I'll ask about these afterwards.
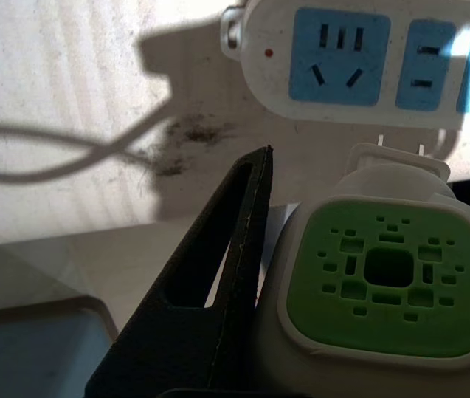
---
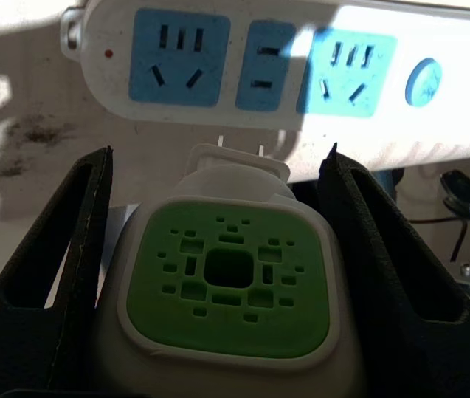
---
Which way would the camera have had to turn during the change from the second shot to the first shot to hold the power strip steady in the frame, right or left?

right

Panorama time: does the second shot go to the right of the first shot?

yes

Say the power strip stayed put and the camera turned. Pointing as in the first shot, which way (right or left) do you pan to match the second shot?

right

